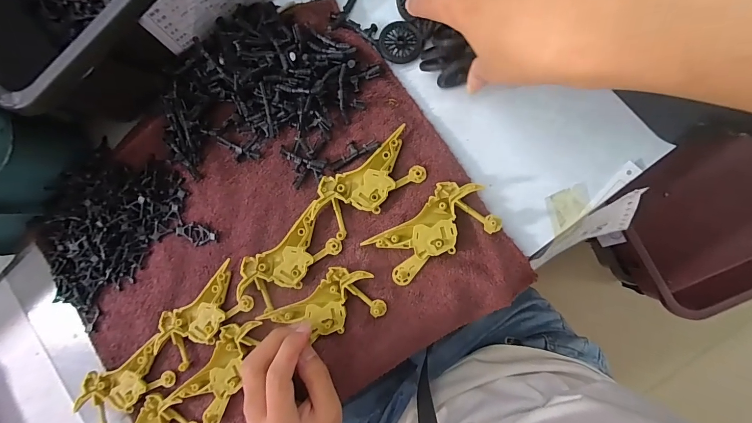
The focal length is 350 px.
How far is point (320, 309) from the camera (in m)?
0.30
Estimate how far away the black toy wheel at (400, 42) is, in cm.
30.8
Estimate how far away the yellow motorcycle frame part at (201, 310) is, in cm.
32.6
